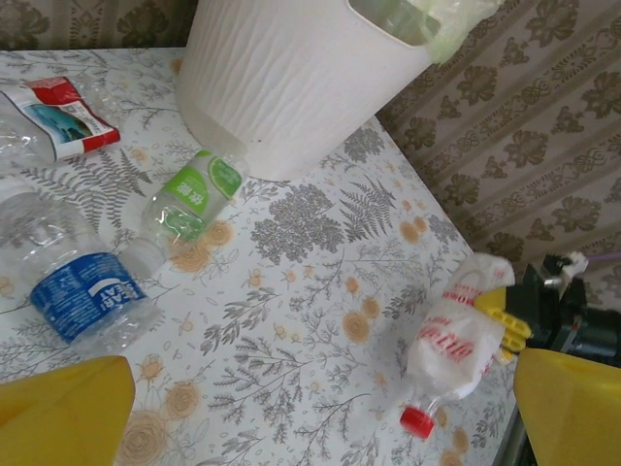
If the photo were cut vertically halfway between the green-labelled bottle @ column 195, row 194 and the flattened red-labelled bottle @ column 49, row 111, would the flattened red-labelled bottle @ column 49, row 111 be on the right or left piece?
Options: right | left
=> left
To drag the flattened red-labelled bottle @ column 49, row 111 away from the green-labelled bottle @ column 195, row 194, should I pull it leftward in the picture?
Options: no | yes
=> yes
